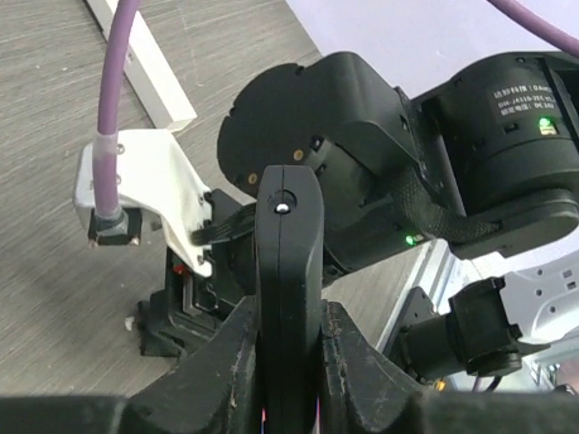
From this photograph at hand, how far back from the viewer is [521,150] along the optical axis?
22.4 cm

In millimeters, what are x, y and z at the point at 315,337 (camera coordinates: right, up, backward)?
(5, -24, -107)

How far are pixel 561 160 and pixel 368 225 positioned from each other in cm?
8.6

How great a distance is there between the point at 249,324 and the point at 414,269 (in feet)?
1.99

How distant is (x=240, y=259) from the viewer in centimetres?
29.2

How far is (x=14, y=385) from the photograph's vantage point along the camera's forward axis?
0.30 m

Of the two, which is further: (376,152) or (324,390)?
(376,152)

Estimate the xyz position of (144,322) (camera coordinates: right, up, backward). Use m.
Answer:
(-0.101, -0.074, -0.379)

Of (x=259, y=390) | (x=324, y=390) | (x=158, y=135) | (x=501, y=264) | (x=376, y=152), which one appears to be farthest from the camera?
(x=501, y=264)

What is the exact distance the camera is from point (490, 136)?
9.17 inches

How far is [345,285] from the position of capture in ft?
1.87

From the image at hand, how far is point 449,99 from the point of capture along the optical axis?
0.26 meters

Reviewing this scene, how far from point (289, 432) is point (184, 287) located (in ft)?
0.59

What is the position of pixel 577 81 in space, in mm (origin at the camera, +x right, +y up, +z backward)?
(131, 61, -247)

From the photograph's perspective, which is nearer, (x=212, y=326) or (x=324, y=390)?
(x=324, y=390)

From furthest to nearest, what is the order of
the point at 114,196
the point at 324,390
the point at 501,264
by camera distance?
the point at 501,264
the point at 114,196
the point at 324,390

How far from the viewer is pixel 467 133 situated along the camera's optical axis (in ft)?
0.80

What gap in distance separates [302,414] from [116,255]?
30.3 centimetres

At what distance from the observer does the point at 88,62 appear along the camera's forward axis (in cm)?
44.8

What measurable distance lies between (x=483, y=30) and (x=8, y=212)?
0.60m

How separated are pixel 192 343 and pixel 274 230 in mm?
215

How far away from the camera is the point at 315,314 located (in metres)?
0.11

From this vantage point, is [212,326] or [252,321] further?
[212,326]
